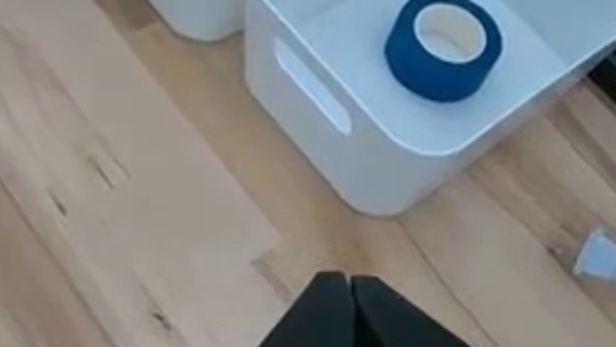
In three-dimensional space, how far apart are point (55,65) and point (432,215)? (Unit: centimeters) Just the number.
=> 21.7
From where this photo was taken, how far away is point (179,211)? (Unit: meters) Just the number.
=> 0.369
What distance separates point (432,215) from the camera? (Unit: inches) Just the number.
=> 15.6
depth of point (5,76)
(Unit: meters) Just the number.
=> 0.386
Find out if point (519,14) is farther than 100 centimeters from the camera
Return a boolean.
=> False
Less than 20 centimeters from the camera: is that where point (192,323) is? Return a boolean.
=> False
